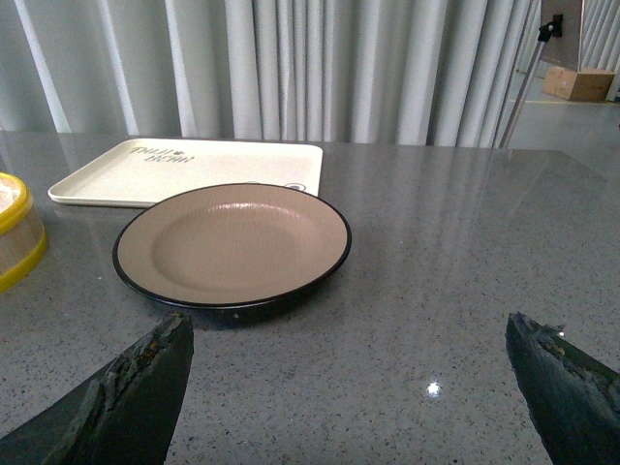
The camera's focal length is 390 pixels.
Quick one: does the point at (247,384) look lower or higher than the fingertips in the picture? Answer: lower
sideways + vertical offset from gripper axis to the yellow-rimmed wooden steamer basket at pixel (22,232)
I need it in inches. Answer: left by 11.6 in, down by 4.6 in
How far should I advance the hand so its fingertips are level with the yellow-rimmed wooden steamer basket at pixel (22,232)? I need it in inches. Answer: approximately 10.0 in
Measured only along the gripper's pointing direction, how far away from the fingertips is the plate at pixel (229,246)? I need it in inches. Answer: approximately 10.3 in
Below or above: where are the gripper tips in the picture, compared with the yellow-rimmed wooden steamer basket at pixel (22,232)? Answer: below
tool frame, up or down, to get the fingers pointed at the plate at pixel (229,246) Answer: down
